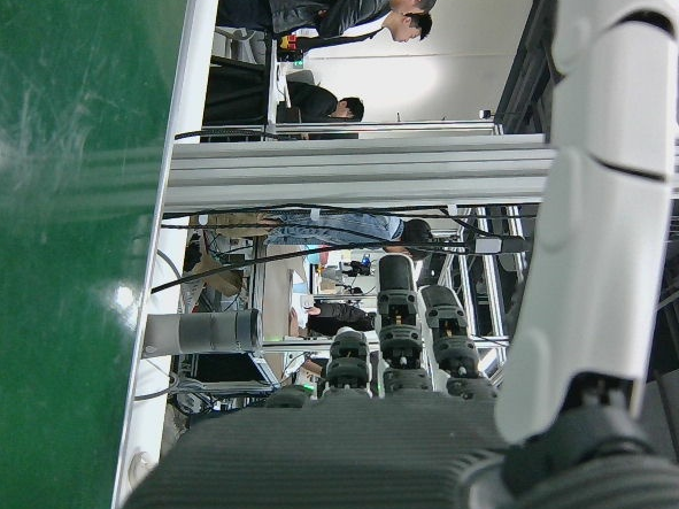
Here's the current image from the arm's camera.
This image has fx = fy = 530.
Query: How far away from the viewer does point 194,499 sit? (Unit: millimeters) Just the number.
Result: 82
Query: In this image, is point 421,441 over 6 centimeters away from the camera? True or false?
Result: True
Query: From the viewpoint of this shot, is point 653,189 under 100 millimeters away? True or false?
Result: True
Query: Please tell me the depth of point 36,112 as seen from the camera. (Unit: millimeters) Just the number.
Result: 192
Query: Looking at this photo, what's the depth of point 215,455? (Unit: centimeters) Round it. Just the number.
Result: 9
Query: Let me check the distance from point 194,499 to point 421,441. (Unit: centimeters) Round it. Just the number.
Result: 4
